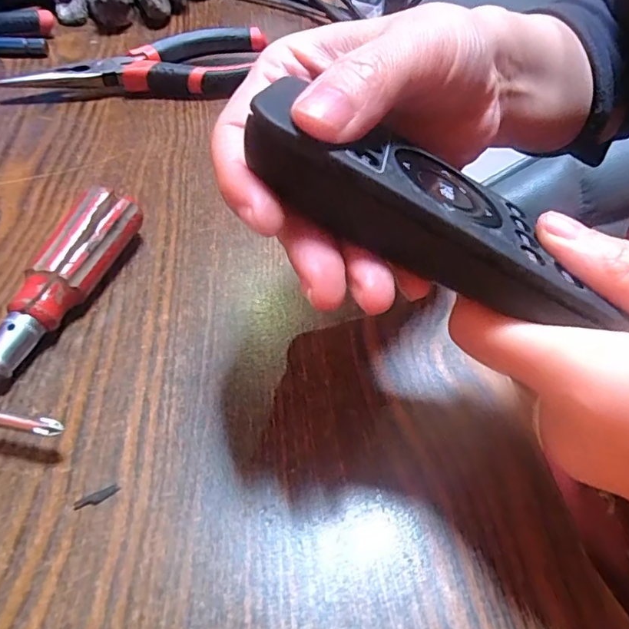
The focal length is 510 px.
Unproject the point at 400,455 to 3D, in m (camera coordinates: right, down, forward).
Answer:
(0.030, 0.047, 0.180)

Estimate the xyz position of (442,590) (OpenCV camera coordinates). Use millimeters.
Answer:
(38, 79, 156)

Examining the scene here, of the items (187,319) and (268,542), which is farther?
(187,319)

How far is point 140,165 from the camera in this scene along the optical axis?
0.882 ft

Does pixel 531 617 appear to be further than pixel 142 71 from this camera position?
No

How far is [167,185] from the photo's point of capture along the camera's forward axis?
26.0 centimetres

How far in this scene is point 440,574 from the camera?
158 mm

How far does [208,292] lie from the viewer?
8.64 inches

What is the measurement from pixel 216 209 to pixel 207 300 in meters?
0.06

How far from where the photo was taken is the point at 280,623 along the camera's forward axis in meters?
0.15

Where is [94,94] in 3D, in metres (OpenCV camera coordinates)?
(-0.134, -0.135, 0.303)

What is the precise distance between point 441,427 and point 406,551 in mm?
44

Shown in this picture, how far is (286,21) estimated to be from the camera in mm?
390

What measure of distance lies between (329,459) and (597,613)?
89 millimetres

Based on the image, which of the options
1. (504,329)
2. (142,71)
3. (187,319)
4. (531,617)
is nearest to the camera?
(504,329)

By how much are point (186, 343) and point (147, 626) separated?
3.52 inches

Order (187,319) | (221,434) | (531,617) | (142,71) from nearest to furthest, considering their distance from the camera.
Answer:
(531,617)
(221,434)
(187,319)
(142,71)

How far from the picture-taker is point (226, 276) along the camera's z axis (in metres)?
0.23

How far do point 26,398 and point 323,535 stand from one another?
0.11m

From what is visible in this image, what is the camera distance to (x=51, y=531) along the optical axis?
165 mm

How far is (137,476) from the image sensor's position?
174mm

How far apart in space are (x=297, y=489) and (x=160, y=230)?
5.31 inches

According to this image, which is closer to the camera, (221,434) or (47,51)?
(221,434)
